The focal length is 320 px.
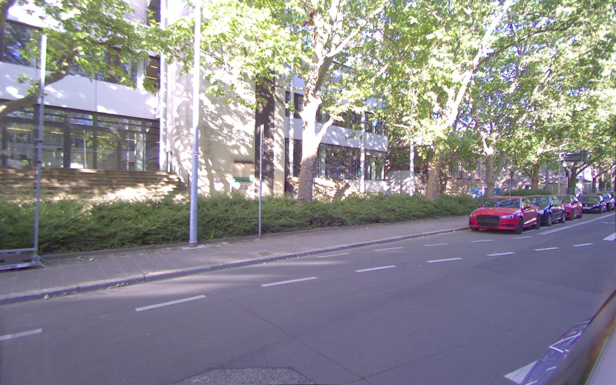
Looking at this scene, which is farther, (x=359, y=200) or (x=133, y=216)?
(x=359, y=200)

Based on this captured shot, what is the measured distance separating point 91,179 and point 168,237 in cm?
787

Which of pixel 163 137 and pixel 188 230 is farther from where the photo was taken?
pixel 163 137

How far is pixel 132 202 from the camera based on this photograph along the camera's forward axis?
852cm

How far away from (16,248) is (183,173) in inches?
434

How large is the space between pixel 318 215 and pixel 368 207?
3.19 meters

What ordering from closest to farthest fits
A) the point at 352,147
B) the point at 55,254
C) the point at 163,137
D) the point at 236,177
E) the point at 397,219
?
the point at 55,254, the point at 397,219, the point at 163,137, the point at 236,177, the point at 352,147

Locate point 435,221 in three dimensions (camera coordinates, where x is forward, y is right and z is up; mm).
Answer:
(14968, 6192, -1463)

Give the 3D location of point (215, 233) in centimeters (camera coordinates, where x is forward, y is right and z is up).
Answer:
(867, -242, -118)

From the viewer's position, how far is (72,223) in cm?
686

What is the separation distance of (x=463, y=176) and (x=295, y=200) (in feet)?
158

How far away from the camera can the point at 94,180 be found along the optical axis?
43.9 ft

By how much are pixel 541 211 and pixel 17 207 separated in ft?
59.9

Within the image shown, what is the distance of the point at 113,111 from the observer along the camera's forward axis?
59.5ft

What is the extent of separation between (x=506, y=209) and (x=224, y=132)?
1364cm

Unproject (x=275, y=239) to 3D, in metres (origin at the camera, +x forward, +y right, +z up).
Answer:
(9.24, -0.83, -1.40)

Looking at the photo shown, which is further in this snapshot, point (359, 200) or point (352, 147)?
point (352, 147)

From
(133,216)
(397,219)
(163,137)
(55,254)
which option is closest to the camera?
(55,254)

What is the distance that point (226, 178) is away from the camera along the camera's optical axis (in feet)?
57.2

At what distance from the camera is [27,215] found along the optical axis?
6.69 m

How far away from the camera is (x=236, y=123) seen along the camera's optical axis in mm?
17791

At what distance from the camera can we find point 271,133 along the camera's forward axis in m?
19.3

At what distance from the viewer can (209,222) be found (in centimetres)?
906
